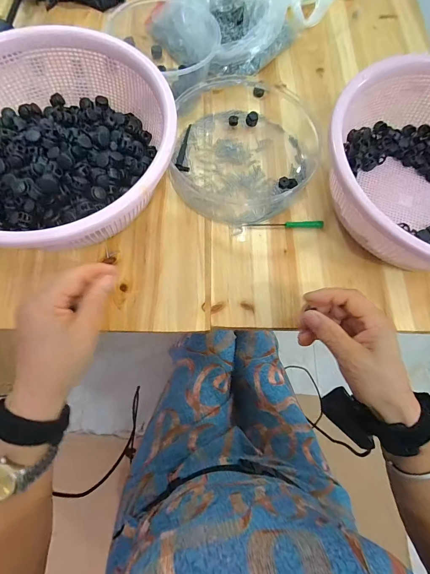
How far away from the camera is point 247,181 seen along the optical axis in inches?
16.57

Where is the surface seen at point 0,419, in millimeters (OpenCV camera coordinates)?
(-180, 111, 259)

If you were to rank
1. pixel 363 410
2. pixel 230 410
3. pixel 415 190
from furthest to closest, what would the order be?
pixel 230 410, pixel 415 190, pixel 363 410

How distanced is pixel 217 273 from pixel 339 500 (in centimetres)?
40.6

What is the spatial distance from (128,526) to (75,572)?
605mm

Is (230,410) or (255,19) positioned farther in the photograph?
(230,410)

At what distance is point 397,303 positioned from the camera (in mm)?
382

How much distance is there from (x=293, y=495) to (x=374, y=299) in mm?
253

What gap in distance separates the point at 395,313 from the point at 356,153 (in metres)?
0.22

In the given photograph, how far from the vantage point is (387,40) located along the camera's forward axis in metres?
0.52

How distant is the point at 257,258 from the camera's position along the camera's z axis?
393 millimetres

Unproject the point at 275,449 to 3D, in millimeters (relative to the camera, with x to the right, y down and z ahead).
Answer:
(99, 268, 511)

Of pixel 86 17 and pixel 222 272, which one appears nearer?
pixel 222 272

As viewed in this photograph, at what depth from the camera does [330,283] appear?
386 millimetres

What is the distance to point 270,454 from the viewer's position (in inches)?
19.96

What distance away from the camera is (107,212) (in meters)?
0.30

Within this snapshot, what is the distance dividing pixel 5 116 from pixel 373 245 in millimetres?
484

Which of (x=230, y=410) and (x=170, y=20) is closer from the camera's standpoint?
(x=170, y=20)

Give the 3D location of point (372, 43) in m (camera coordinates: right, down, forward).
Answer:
(0.262, -0.404, 0.515)

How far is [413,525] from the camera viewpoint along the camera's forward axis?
0.32 meters

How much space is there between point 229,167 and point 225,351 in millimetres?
353

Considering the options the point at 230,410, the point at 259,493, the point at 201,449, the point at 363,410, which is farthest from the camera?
the point at 230,410

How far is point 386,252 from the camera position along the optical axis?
13.94 inches
